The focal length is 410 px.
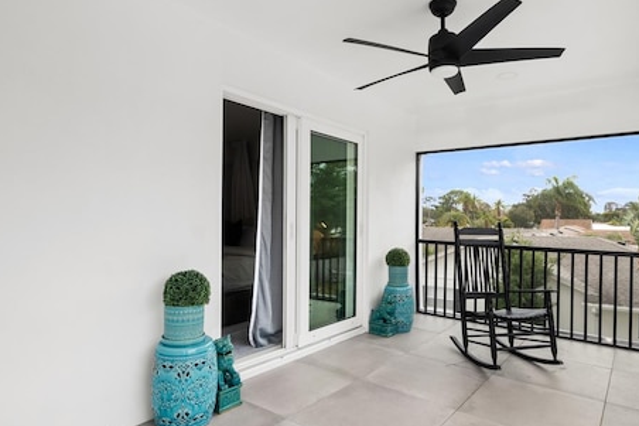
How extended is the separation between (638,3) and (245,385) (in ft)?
12.1

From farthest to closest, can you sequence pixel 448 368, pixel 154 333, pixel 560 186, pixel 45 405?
pixel 560 186
pixel 448 368
pixel 154 333
pixel 45 405

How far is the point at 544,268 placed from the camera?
422 centimetres

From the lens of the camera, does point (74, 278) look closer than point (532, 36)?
Yes

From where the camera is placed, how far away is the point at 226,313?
4.29 metres

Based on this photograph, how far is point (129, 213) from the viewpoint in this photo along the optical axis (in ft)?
8.17

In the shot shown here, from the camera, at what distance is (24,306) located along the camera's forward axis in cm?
212

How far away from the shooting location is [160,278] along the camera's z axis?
2.62 m

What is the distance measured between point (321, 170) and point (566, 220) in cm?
274

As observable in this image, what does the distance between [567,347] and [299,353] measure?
8.40 ft

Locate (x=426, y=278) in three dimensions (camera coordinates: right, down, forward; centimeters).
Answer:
(140, 85, 519)

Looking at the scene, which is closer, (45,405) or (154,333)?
(45,405)

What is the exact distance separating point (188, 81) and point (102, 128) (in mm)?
652

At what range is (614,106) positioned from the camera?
3.76 meters

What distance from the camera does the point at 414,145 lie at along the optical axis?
516 centimetres

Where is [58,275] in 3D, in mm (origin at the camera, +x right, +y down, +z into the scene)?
(-1331, 322, 2224)

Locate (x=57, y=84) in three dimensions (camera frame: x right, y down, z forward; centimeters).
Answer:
(-133, -66, 223)

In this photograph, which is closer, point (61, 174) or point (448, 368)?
point (61, 174)

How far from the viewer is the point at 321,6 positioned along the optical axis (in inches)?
105

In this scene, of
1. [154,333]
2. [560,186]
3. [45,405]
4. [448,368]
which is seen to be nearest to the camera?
[45,405]

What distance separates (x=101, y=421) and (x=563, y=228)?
443 cm

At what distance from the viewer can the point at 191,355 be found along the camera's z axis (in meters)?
2.39

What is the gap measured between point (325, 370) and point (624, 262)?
3210mm
